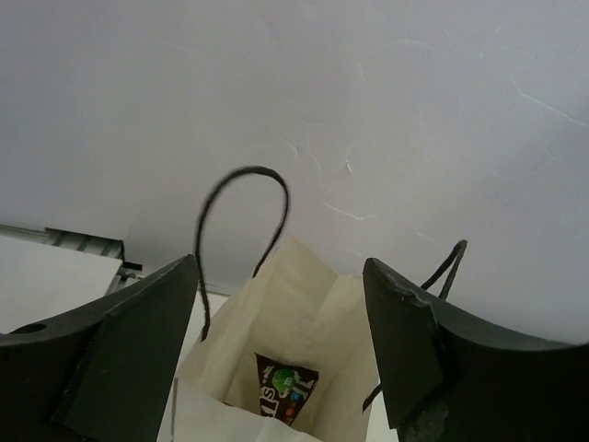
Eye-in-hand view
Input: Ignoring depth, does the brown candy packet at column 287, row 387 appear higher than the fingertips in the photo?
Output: no
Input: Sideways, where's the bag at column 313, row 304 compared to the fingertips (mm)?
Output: right: 20
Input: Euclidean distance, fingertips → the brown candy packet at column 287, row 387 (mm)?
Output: 213
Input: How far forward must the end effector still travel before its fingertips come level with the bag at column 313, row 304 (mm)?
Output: 46
